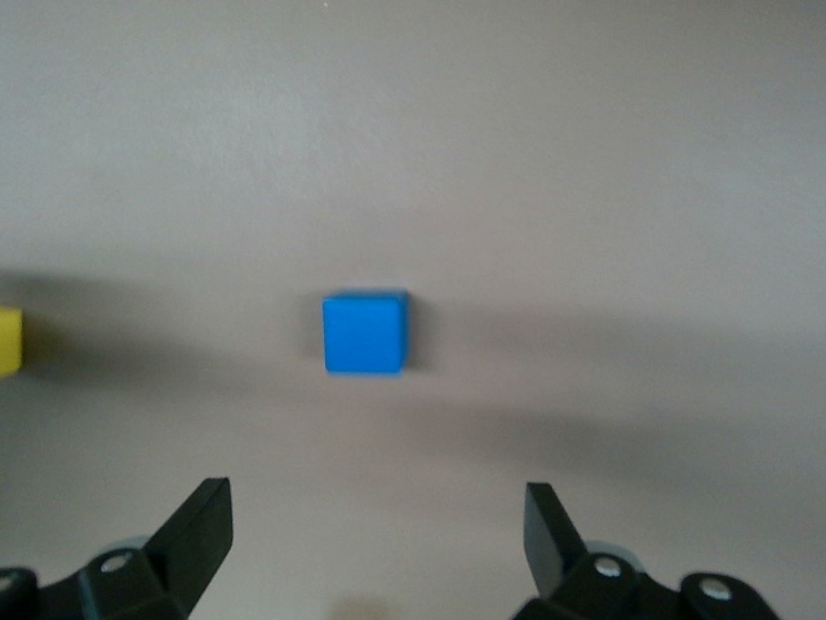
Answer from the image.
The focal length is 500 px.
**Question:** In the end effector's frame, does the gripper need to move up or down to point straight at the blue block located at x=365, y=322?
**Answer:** up

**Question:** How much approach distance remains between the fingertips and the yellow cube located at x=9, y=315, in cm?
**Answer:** 22.5 cm

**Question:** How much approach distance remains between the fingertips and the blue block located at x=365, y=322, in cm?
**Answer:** 16.2 cm

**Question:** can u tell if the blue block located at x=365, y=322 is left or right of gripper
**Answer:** left

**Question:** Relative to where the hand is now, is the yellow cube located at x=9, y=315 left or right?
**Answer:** left

